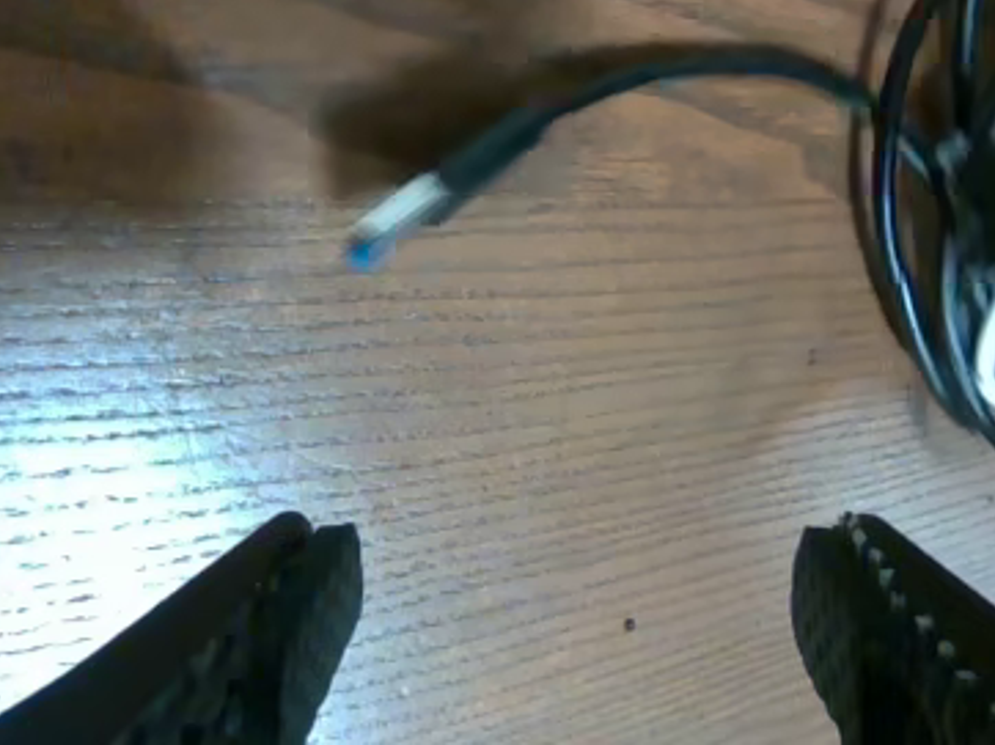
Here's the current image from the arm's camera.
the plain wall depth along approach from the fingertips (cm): not in frame
